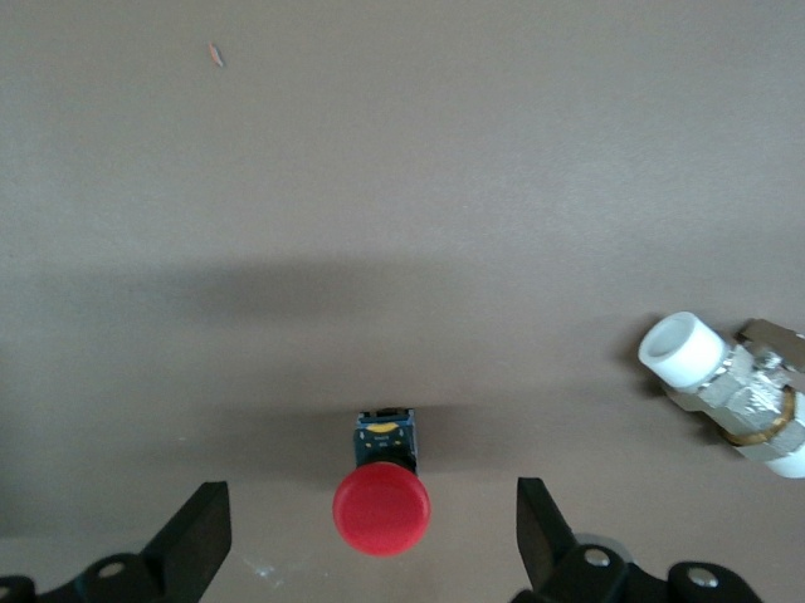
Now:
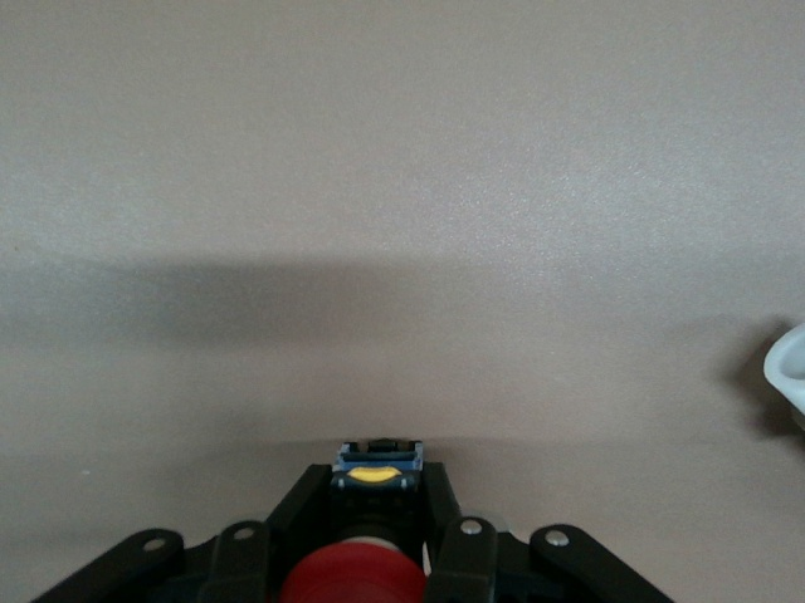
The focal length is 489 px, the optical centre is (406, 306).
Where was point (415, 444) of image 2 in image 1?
[408, 410]
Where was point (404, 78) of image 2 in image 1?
[386, 162]
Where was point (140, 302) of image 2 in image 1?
[213, 320]
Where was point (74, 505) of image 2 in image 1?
[173, 460]
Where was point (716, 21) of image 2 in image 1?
[596, 116]
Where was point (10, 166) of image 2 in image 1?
[124, 232]
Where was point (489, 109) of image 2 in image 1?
[445, 181]
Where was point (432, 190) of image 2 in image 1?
[408, 237]
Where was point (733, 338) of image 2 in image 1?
[622, 329]
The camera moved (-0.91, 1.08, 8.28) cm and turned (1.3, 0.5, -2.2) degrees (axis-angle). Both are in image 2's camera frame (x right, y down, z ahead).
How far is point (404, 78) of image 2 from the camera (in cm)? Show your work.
Match in image 1: (386, 162)
Lens distortion: small
Without the rotation = (386, 162) rotated by (-1.3, -0.5, 2.2) degrees = (387, 173)
Parallax in y = 173 − 78 = 95 px
Pixels from centre = 173 − 306 = -133 px
Depth = (focal length × move down − pixels from centre × move ahead) / parallax = (489 × 1.08 − (-133) × 8.28) / 95 = (528.12 − (-1101.24)) / 95 = 1629.36 / 95 = 17.2 cm
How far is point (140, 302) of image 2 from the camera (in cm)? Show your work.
Match in image 1: (213, 320)
Lens distortion: small
Without the rotation = (213, 320) rotated by (-1.3, -0.5, 2.2) degrees = (207, 324)
Parallax in x = 207 − 140 = 67 px
Pixels from centre = 207 − 406 = -199 px
Depth = (focal length × move right − pixels from centre × move ahead) / parallax = (489 × (-0.91) − (-199) × 8.28) / 67 = (-444.99 − (-1647.72)) / 67 = 1202.73 / 67 = 18.0 cm
